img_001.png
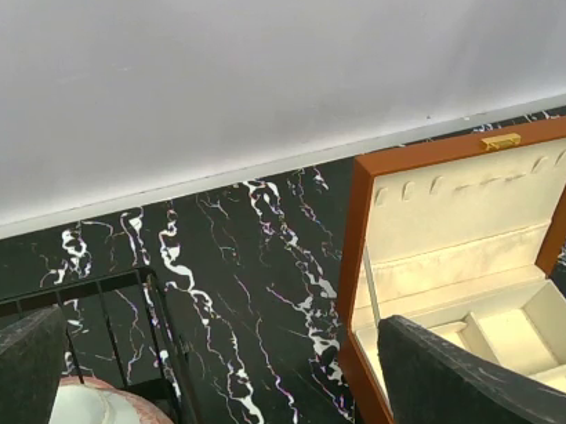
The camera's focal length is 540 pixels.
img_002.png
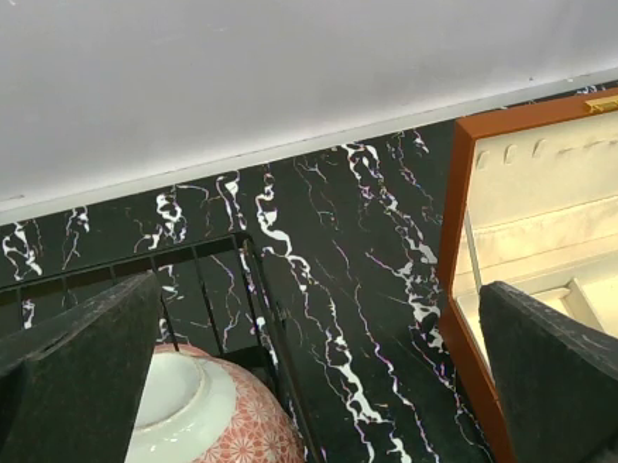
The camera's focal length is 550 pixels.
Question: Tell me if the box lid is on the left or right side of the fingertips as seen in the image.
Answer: right

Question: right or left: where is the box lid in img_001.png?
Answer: right

